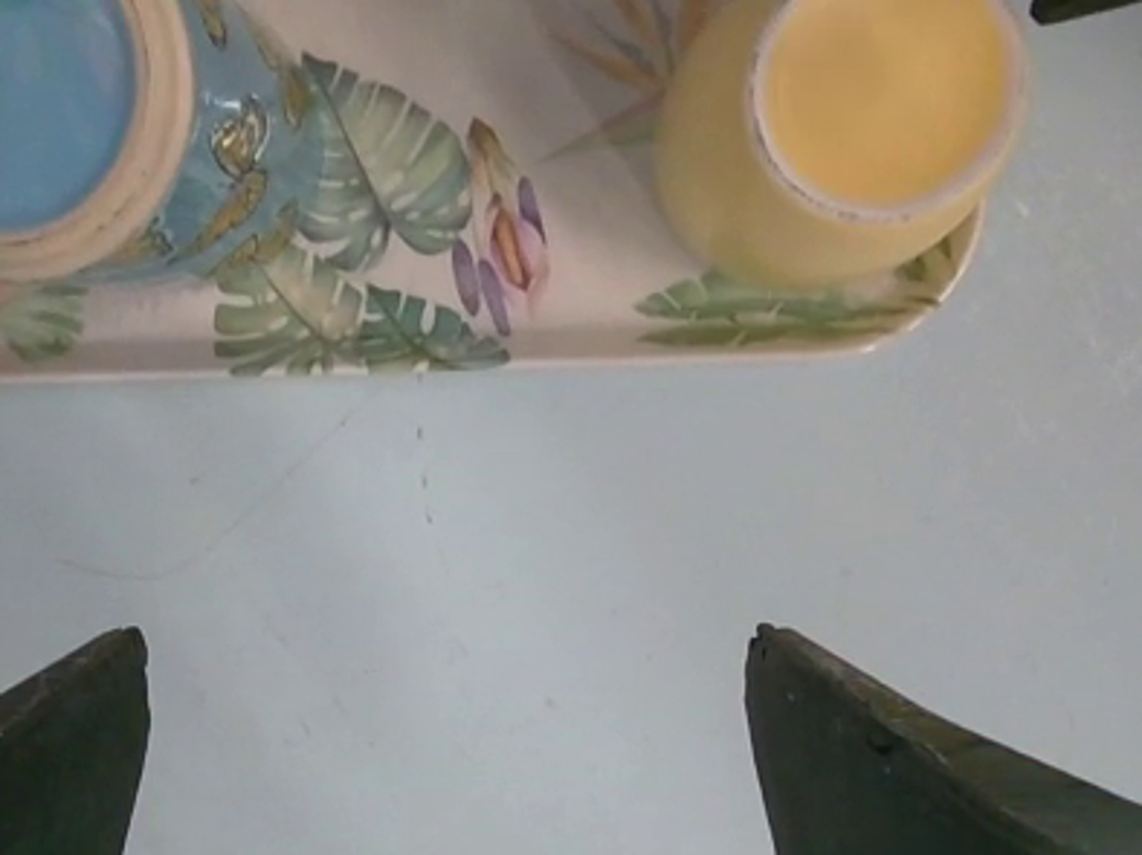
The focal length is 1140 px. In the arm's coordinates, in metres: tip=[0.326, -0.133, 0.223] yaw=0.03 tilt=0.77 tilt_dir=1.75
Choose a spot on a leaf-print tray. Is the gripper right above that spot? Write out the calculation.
Leaf-print tray: pixel (491, 1)
Spot straight below the gripper: (548, 493)
Error right in the image ≈ -0.016 m
Error up in the image ≈ 0.146 m
Image right, in the arm's axes = (cos(yaw), sin(yaw)) = (cos(0.03), sin(0.03)) = (1.000, 0.030)
Image up, in the arm's axes = (-sin(yaw), cos(yaw)) = (-0.030, 1.000)
Move = error right * image right + error up * image up = -0.016 * (1.000, 0.030) + 0.146 * (-0.030, 1.000) = (-0.020, 0.146) m
Goal = tip + move = (0.326, -0.133) + (-0.020, 0.146) = (0.306, 0.013) m
Length of the move = sqrt((-0.020)^2 + 0.146^2) = 0.147 m
Lined up (within 0.02 m)? 0.147 >= 0.02, so no
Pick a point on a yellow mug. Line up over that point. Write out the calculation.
Yellow mug: pixel (844, 105)
Spot straight below the gripper: (548, 493)
Error right in the image ≈ 0.068 m
Error up in the image ≈ 0.091 m
Image right, in the arm's axes = (cos(yaw), sin(yaw)) = (cos(0.03), sin(0.03)) = (1.000, 0.030)
Image up, in the arm's axes = (-sin(yaw), cos(yaw)) = (-0.030, 1.000)
Move = error right * image right + error up * image up = 0.068 * (1.000, 0.030) + 0.091 * (-0.030, 1.000) = (0.065, 0.093) m
Goal = tip + move = (0.326, -0.133) + (0.065, 0.093) = (0.391, -0.040) m
Length of the move = sqrt(0.065^2 + 0.093^2) = 0.113 m
Lined up before the move (within 0.02 m)? 0.113 >= 0.02, so no
